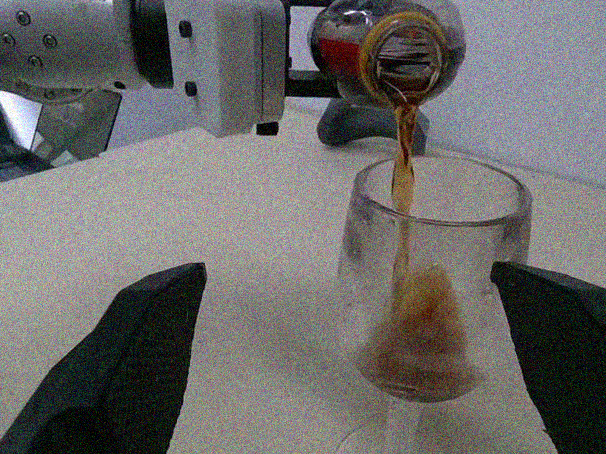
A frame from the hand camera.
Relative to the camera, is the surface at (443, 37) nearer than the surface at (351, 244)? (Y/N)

Y

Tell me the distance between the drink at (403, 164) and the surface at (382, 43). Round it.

2 inches

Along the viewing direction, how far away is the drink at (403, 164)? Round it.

7 inches

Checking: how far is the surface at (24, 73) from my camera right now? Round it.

8 inches

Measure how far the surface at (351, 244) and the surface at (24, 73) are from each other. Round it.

7 inches

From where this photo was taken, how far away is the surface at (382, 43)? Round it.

6 inches

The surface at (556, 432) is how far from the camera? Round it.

3 inches

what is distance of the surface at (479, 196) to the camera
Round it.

7 inches

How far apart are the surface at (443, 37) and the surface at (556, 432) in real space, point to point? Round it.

5 inches

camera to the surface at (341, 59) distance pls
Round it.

6 inches

